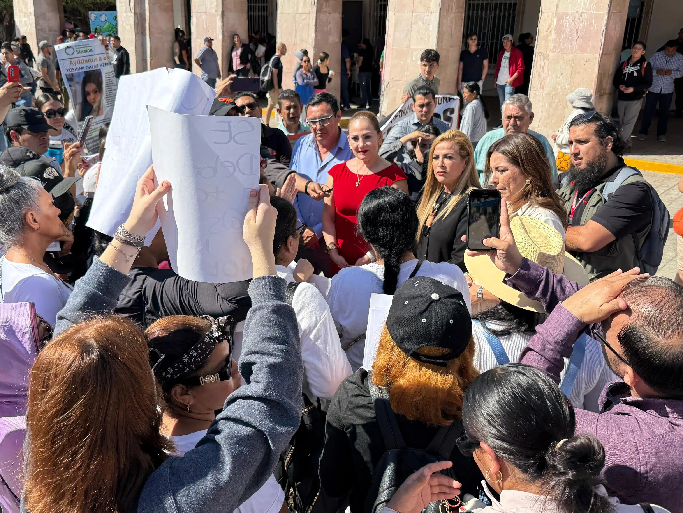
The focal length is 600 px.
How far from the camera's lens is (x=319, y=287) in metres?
2.67

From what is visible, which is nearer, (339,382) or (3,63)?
(339,382)

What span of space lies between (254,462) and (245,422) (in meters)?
0.09

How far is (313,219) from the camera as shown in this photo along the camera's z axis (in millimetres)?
4394

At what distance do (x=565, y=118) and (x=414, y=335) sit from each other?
8.24m

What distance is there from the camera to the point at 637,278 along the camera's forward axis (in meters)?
1.87

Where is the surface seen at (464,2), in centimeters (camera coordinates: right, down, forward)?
(213, -442, 1067)

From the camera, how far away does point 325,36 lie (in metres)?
12.6

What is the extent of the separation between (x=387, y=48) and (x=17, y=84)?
8283 millimetres

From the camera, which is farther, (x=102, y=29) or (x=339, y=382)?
(x=102, y=29)

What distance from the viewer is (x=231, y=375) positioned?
1732mm

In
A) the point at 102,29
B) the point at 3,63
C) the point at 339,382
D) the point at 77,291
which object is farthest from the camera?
the point at 102,29

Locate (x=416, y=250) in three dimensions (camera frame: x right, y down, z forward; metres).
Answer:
(0.34, -0.03, 2.81)

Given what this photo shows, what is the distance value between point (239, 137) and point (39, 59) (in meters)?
12.8

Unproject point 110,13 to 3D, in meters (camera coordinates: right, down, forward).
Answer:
(-5.74, -6.03, 14.66)

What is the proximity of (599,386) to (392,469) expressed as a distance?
0.91 m

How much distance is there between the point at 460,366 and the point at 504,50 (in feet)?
38.3

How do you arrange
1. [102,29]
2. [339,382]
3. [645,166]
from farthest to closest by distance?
[102,29]
[645,166]
[339,382]

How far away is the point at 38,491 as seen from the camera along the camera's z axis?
123 cm

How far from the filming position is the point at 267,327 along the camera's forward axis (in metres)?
1.45

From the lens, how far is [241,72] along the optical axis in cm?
1420

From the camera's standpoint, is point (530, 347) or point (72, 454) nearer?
point (72, 454)

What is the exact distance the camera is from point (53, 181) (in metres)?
3.98
